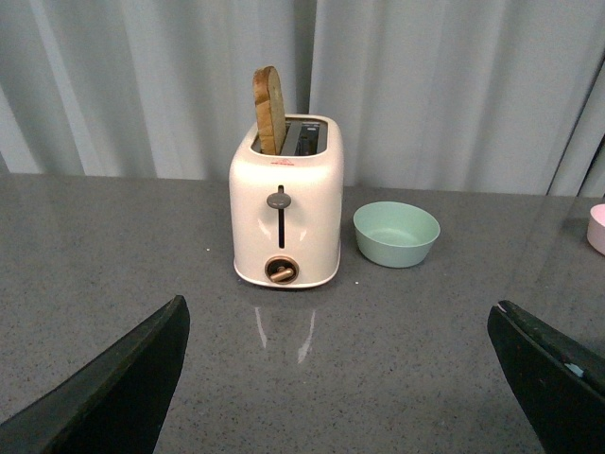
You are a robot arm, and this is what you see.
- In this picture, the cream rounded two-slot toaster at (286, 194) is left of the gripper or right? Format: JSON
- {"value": "left"}
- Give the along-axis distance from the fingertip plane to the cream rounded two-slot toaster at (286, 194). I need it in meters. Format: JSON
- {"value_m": 0.269}
